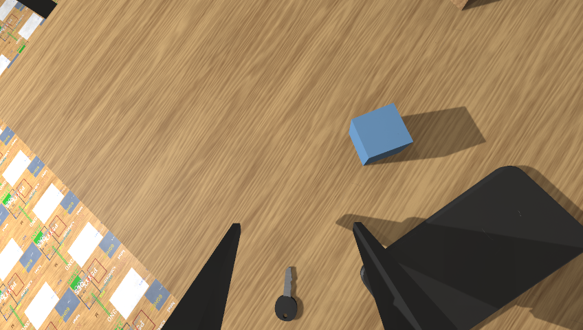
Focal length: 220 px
I'm trying to figure out if the spot at pixel (274, 17) or the spot at pixel (521, 121) is closer to the camera. Which?
I'd say the spot at pixel (521, 121).
I'm trying to figure out if the phone at pixel (488, 246) or the spot at pixel (93, 316) is closer to the camera. Which?
I'd say the phone at pixel (488, 246).
I'm trying to figure out if the spot at pixel (102, 293) or the key at pixel (287, 300) is closer to the camera. Which?
I'd say the key at pixel (287, 300).
I'm trying to figure out if the spot at pixel (108, 8) or the cube at pixel (379, 134) is closer to the camera. Which?
I'd say the cube at pixel (379, 134).
How far away from the viewer does the spot at pixel (530, 183) sit?
Maybe 16.3 cm.
